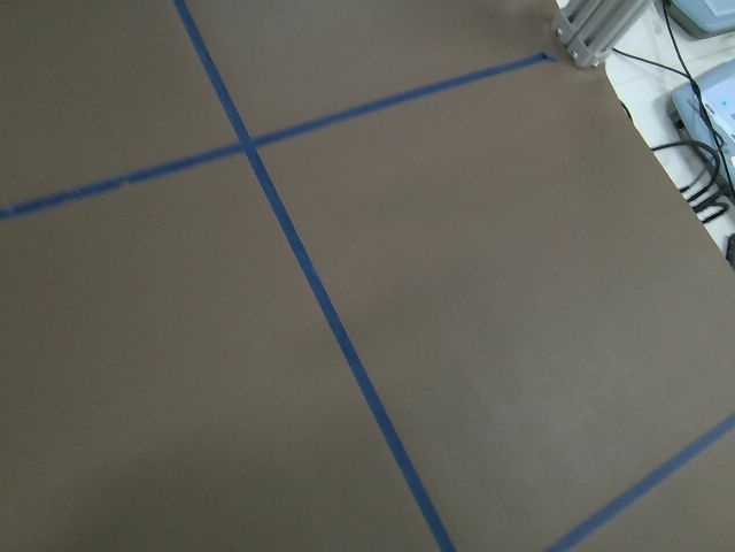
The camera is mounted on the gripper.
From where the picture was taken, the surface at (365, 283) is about 0.44 m away.
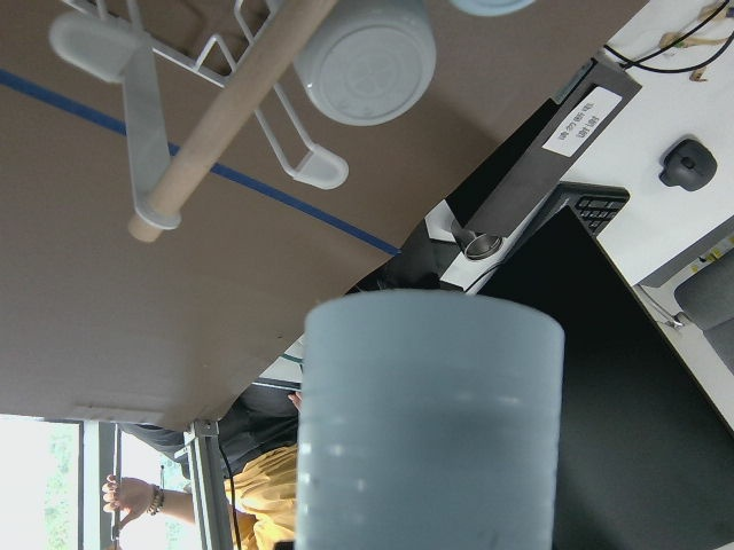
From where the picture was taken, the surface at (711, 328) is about 1.77 m away.
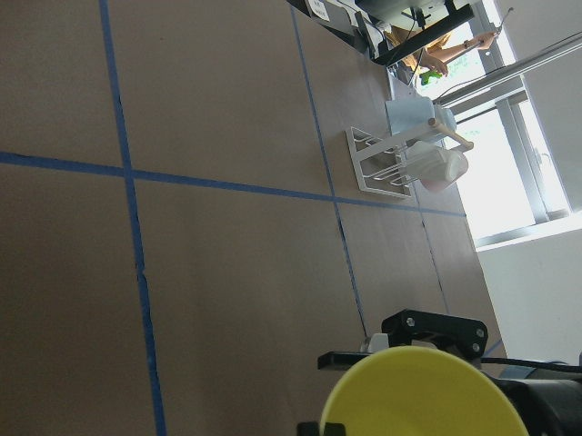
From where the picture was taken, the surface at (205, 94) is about 0.56 m away.
